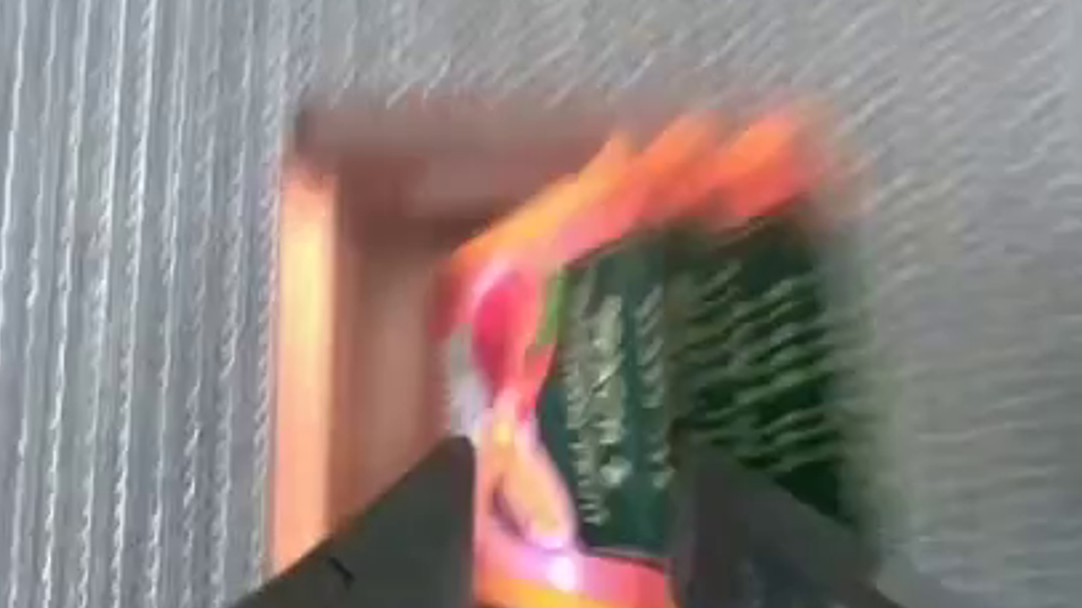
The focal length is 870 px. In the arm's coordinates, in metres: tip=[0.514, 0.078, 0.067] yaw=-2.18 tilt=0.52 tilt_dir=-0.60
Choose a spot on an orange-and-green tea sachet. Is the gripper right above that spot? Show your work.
Orange-and-green tea sachet: pixel (640, 409)
Where the gripper would land: (564, 504)
Offset right in the picture: about 0.010 m
Offset up in the picture: about 0.013 m
Picture right, in the arm's axes = (cos(yaw), sin(yaw)) = (cos(-2.18), sin(-2.18)) = (-0.572, -0.820)
Picture up, in the arm's axes = (-sin(yaw), cos(yaw)) = (0.820, -0.572)
Move = offset right * picture right + offset up * picture up = 0.010 * (-0.572, -0.820) + 0.013 * (0.820, -0.572) = (0.005, -0.016) m
Target = tip + move = (0.514, 0.078) + (0.005, -0.016) = (0.519, 0.062) m
Length of the move = sqrt(0.005^2 + (-0.016)^2) = 0.017 m
Lined up (within 0.02 m)? 0.017 < 0.02, so yes
